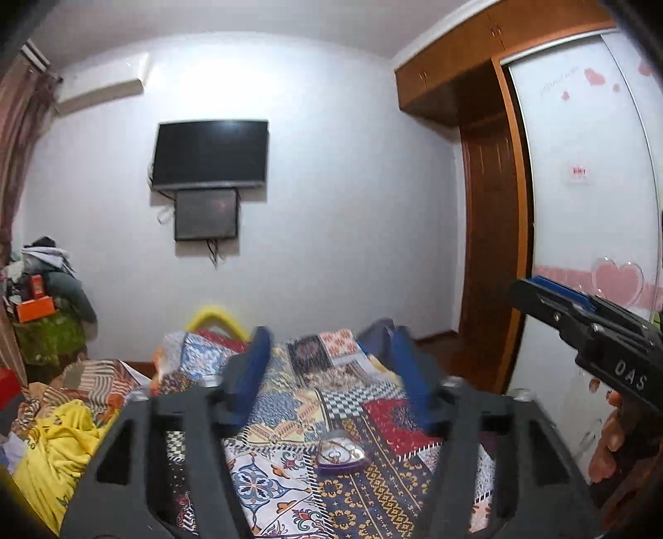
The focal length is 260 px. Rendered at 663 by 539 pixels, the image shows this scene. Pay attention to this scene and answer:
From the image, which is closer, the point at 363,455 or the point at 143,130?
the point at 363,455

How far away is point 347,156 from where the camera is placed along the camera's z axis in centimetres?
167.0

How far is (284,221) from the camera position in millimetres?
1570

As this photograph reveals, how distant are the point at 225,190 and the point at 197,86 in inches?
32.85

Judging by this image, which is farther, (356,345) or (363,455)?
(356,345)

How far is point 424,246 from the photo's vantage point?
6.559 feet

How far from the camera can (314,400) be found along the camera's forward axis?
53.8 centimetres

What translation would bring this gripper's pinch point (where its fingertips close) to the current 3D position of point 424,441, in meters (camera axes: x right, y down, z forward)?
(0.177, 0.299, 0.250)

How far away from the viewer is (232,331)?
1484mm

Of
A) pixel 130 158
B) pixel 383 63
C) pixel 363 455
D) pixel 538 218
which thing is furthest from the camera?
pixel 383 63

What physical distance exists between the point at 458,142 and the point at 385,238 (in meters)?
1.261

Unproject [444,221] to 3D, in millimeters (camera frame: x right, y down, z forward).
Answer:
(974, -400, 2059)

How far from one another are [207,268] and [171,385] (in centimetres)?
97.1

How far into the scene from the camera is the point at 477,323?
6.384 feet

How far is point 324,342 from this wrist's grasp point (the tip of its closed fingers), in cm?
87.8

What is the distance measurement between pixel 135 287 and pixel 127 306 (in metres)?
0.144

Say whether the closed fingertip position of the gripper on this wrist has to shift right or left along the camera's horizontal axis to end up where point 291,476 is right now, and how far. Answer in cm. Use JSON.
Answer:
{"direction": "left", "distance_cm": 6.9}

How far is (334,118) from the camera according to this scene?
1600 mm

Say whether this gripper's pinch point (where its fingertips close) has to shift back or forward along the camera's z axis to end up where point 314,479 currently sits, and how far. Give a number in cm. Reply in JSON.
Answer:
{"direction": "forward", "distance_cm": 19.0}

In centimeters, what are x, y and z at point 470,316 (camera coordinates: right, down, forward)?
(124.2, 44.6, 202.2)

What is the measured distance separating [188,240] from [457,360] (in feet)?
7.105

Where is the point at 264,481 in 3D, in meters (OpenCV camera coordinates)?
(-0.109, 0.339, 0.287)

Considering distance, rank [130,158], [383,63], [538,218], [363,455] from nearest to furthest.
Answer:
[363,455] → [538,218] → [130,158] → [383,63]

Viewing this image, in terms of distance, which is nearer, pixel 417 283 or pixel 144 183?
pixel 144 183

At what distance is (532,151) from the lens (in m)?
0.872

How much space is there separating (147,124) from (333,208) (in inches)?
56.62

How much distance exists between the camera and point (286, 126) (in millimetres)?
1492
